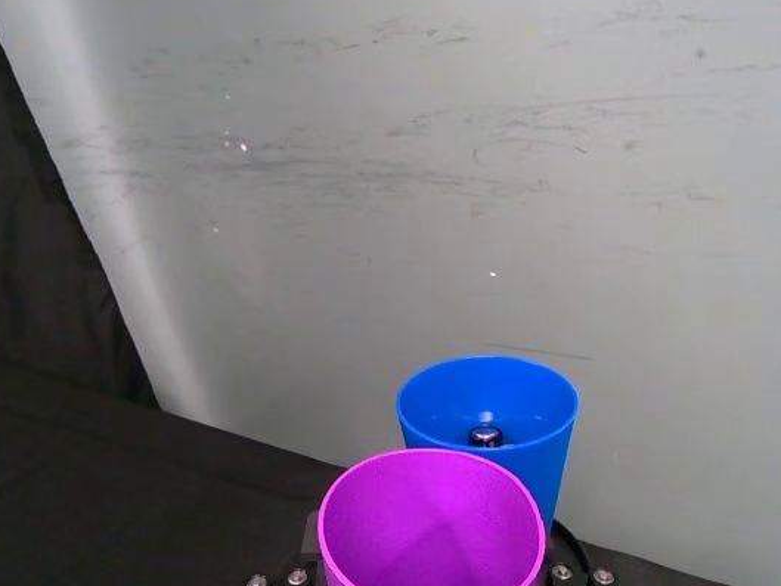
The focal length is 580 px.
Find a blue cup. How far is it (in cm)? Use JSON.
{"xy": [517, 397], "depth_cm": 24.2}
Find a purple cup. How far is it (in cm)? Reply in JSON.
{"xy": [431, 533], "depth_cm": 15.0}
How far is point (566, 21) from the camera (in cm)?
48.7
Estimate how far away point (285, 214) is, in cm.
73.7
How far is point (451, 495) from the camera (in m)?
0.145
